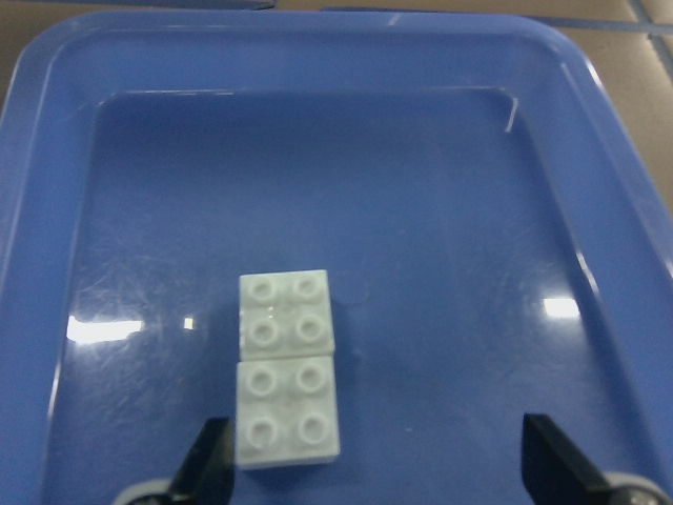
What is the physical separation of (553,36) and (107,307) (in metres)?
0.25

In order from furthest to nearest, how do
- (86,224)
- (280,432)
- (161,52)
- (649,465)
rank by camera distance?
(161,52), (86,224), (649,465), (280,432)

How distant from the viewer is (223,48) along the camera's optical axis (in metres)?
0.24

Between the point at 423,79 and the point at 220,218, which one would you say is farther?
the point at 423,79

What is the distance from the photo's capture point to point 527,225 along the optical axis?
0.23 m

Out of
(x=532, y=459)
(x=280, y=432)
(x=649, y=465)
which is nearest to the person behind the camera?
(x=532, y=459)

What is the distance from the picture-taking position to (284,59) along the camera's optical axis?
24.9 centimetres

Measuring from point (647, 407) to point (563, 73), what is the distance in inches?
6.32

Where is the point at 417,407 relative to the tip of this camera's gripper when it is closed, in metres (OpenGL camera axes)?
(0.019, -0.002, -0.027)

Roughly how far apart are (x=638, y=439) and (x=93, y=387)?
0.21 metres

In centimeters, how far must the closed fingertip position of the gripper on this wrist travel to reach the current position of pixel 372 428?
2.3

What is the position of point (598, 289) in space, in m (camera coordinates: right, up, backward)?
(0.114, -0.016, -0.214)

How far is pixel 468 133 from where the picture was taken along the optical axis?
0.26 meters

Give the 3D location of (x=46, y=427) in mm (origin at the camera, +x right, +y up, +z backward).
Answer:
(-102, -61, -169)

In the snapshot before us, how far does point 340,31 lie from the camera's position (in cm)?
24.5

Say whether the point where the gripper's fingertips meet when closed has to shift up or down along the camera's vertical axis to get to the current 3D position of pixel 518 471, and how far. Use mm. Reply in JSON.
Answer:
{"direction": "down", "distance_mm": 23}

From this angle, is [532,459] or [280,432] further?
[280,432]

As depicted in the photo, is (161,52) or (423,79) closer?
(161,52)

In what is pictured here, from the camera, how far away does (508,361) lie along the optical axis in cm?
20.0

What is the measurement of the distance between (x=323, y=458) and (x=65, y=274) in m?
0.12

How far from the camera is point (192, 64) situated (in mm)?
243

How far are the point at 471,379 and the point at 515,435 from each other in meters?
0.03

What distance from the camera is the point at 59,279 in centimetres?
19.4

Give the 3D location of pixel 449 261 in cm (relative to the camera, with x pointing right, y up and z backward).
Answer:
(5.0, -0.4, -22.0)

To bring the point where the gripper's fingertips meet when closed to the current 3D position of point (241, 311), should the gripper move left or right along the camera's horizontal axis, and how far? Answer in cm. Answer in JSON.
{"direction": "left", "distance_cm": 4.7}

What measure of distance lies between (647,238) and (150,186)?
0.701ft

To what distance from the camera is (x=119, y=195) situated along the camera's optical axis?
21.9 centimetres
